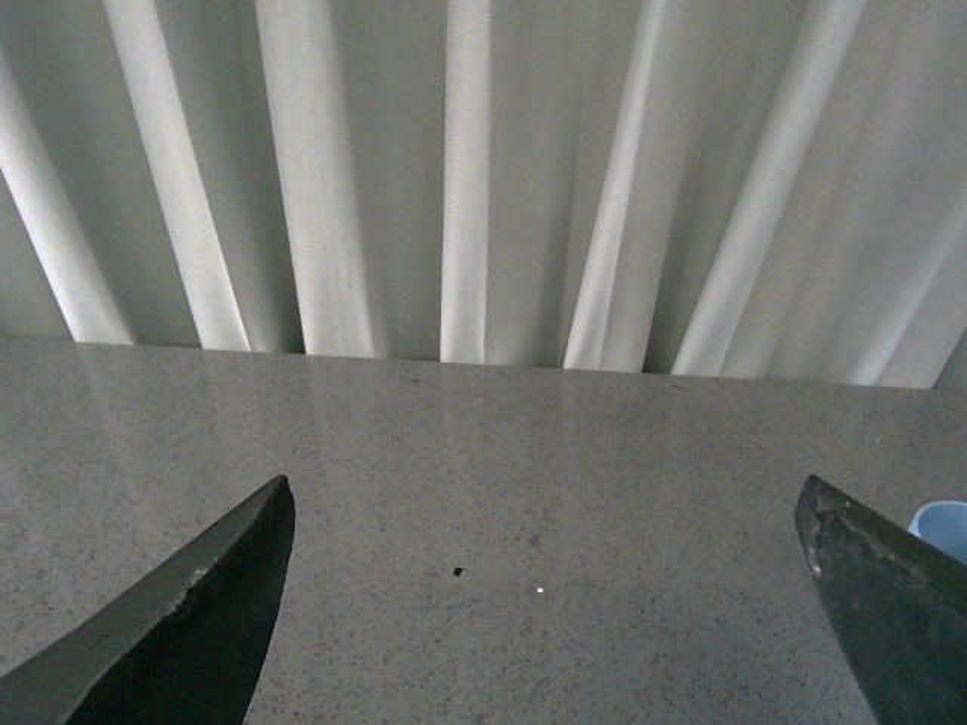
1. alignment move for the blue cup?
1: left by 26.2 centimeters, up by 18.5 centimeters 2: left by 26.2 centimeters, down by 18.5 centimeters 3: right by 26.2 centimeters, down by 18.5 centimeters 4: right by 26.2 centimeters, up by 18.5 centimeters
3
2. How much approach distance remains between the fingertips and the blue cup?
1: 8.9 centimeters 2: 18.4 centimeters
2
